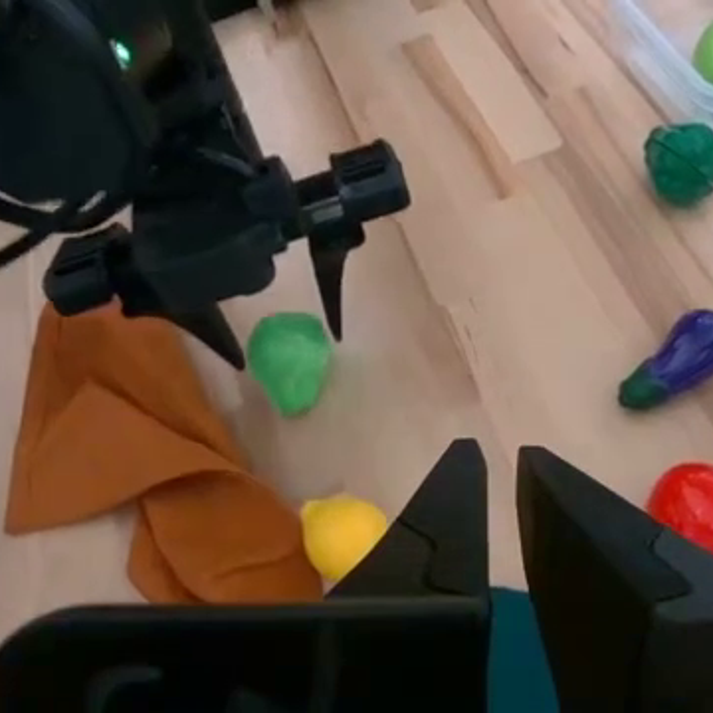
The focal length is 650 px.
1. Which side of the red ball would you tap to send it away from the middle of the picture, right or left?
left
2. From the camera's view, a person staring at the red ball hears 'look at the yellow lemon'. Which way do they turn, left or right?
left
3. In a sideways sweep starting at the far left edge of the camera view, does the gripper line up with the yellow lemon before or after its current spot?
before
